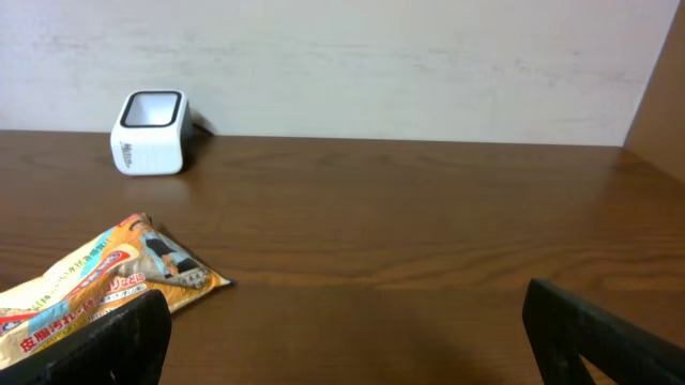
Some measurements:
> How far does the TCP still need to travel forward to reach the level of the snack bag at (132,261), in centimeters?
16 centimeters.
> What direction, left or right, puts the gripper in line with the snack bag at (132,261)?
Left.
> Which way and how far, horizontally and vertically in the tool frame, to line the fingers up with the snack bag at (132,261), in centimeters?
17 centimeters left, 10 centimeters down.
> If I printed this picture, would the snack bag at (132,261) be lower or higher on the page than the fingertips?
Higher.
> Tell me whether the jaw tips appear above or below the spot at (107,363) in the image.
Above.
